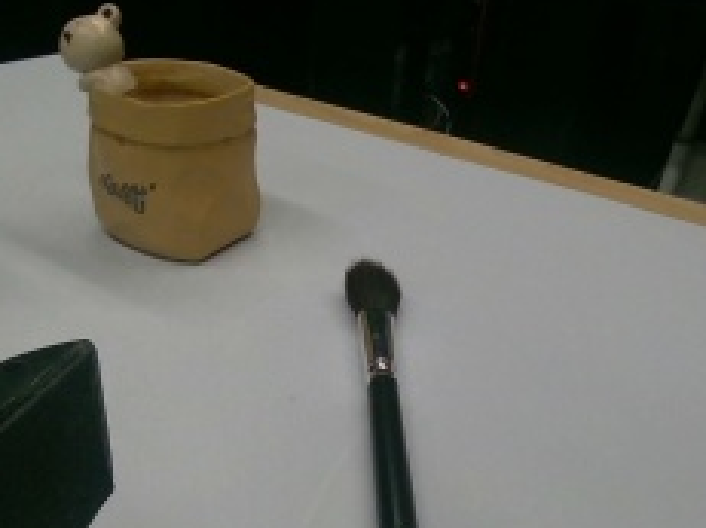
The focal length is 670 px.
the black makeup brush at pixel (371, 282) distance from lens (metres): 0.29
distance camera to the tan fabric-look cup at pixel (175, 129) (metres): 0.28
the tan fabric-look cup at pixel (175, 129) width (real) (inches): 3
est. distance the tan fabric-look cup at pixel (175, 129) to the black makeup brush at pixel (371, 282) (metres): 0.11
